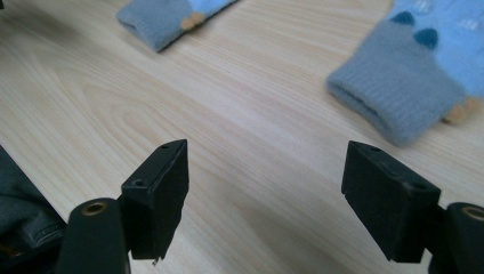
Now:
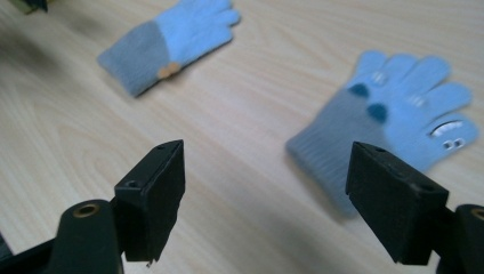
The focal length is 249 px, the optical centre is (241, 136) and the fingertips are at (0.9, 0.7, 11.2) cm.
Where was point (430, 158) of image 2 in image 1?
out of view
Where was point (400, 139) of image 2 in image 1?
[454, 64]
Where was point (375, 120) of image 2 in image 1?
[424, 46]
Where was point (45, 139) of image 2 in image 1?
[70, 99]
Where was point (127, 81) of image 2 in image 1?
[150, 33]
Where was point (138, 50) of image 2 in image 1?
[159, 4]
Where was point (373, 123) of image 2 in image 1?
[423, 50]
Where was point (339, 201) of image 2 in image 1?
[395, 127]
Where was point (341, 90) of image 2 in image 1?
[383, 21]
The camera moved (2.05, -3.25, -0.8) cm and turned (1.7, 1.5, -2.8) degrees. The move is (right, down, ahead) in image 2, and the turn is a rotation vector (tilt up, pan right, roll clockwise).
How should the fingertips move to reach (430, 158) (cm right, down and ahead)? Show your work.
Same point in image 1: out of view, so can't triangulate
Depth ≈ 14.3 cm
Right of the camera ≈ 11.0 cm
Down from the camera ≈ 1.2 cm
From the fingertips = (right, down, depth) − fingertips = (11.0, 1.2, 14.3) − (0.9, 0.7, 11.2) = (10.1, 0.5, 3.1) cm
Between the fingers? no
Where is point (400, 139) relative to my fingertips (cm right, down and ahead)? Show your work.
Same point in image 1: (454, 64)
Lens distortion: small
Corrected for the turn = (454, 64) rotated by (-1.7, -1.5, 2.8) degrees = (444, 83)
Shift in y = 83 − 139 = -56 px
Pixels from centre = 83 − 136 = -53 px
Depth = (focal length × move down − pixels from centre × move ahead) / shift = (249 × (-3.25) − (-53) × (-0.8)) / (-56) = (-809.25 − 42.4) / (-56) = -851.65 / (-56) = 15.2 cm
Right of the camera = (x − centre x) × depth / focal length = (400 − 241) × 15.2 / 249 = 9.7 cm
Down from the camera = (y − centre y) × depth / focal length = (139 − 136) × 15.2 / 249 = 0.2 cm
From the fingertips = (right, down, depth) − fingertips = (9.7, 0.2, 15.2) − (0.9, 0.7, 11.2) = (8.8, -0.5, 4.0) cm
Between the fingers? no
